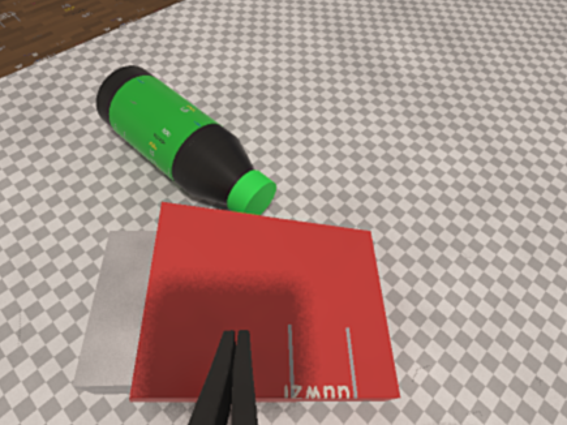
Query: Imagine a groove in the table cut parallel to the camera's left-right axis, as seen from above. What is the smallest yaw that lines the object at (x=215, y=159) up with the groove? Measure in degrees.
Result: 41°.
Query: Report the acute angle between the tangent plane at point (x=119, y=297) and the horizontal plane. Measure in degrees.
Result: 0°.
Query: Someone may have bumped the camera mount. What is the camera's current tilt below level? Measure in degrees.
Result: 58°.
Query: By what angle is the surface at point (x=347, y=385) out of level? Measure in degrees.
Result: 15°.
